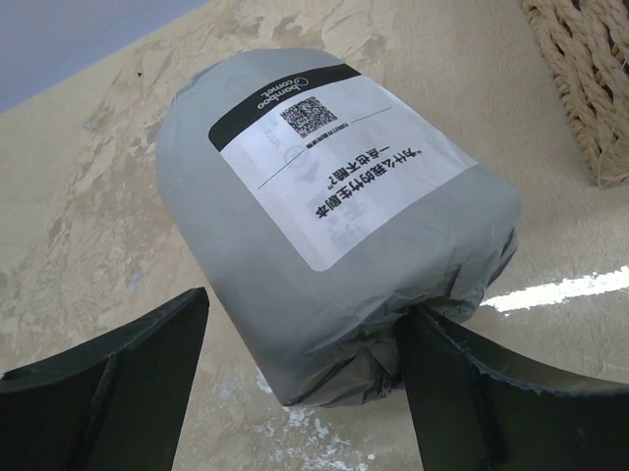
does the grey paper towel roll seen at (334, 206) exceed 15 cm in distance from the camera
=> no
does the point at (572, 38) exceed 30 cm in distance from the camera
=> no
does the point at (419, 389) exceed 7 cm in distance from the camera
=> yes
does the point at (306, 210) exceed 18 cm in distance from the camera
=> no
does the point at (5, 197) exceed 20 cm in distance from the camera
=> yes
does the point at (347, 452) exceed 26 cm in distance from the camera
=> no
